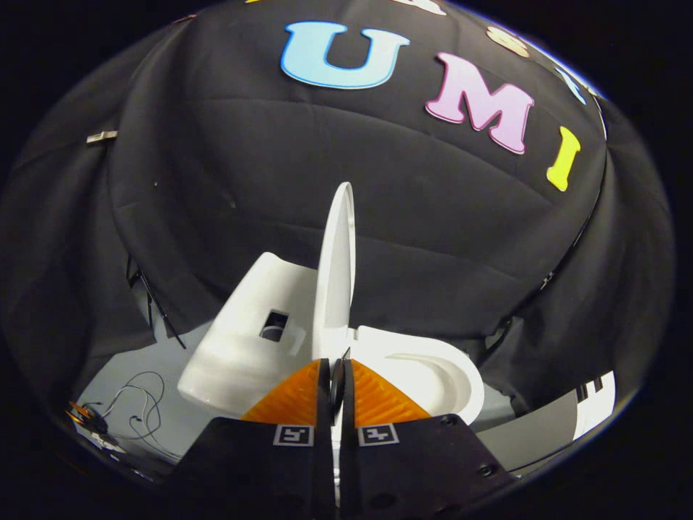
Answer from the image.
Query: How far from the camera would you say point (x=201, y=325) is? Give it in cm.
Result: approx. 117.7 cm
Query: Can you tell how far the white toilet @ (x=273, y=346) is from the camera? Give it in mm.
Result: approx. 337 mm
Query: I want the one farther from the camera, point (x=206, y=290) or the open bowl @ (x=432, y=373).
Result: point (x=206, y=290)
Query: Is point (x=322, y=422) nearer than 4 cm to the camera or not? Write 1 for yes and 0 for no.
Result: 0
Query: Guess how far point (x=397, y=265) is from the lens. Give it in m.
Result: approx. 0.777 m
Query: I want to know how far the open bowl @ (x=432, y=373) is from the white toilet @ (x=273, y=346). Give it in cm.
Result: approx. 56.2 cm
